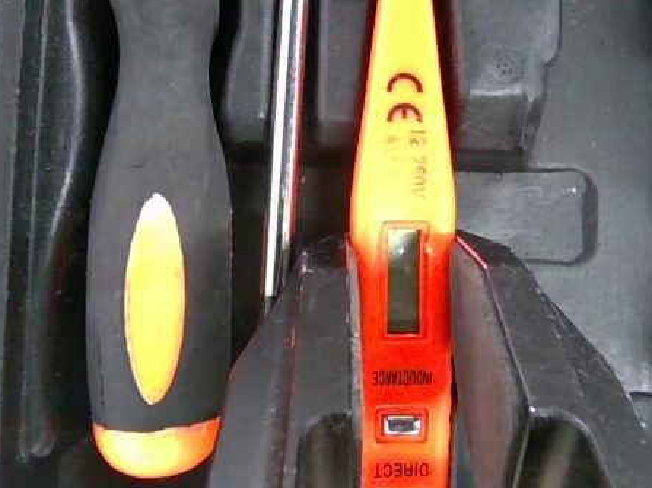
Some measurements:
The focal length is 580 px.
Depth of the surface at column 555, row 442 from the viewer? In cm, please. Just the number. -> 6.0
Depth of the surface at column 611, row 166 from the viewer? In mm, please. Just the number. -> 110
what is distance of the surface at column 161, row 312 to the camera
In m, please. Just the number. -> 0.090
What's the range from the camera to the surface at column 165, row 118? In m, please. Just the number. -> 0.092
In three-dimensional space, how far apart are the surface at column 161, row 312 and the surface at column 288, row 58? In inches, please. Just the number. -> 1.8
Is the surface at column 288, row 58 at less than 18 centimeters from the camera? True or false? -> True
